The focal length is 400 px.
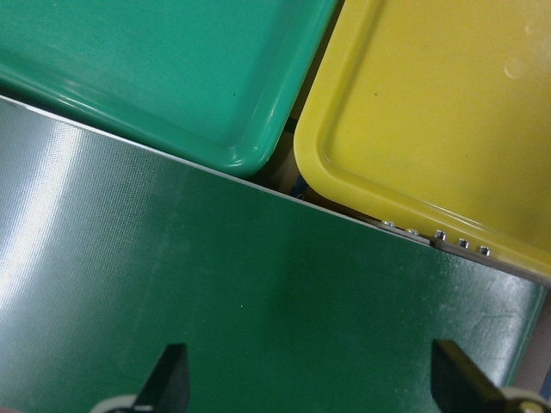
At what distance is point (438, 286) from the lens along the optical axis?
0.721ft

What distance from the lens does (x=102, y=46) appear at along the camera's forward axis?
0.851 feet

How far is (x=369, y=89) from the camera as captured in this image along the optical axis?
0.276m

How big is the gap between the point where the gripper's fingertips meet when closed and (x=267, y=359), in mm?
63

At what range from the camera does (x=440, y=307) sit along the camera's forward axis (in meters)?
0.221

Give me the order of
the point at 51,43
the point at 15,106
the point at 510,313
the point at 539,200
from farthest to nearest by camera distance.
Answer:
1. the point at 539,200
2. the point at 51,43
3. the point at 510,313
4. the point at 15,106

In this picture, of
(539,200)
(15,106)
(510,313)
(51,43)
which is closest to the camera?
(15,106)

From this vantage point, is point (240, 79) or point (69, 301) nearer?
point (69, 301)

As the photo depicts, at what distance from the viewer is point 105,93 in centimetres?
26.2

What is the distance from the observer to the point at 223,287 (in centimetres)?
21.0

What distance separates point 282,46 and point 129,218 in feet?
0.496

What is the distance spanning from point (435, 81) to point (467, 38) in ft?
0.123

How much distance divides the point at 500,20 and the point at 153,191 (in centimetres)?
26.4

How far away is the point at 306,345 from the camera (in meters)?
0.216

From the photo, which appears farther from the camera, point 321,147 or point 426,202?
point 426,202

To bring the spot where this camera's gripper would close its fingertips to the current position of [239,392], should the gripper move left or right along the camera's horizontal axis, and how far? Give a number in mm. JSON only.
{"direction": "left", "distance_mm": 32}

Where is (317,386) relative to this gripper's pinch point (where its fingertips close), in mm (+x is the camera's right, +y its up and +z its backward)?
(10, -41, -59)

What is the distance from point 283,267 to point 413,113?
0.151 metres

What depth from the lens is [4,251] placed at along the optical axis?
20.0cm

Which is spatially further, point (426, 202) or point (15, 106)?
point (426, 202)

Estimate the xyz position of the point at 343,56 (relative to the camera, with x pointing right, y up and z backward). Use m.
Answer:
(0.040, 0.092, -0.245)

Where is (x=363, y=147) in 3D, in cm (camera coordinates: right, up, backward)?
(6.0, 4.1, -27.9)

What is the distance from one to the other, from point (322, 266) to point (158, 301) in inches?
3.44

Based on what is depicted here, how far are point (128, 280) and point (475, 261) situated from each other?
0.186 metres

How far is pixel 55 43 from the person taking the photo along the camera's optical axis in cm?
25.7

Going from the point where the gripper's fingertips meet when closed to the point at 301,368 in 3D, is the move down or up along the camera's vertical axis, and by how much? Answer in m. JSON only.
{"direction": "down", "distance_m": 0.030}

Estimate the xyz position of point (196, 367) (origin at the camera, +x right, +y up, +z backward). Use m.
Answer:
(-0.043, -0.086, -0.212)
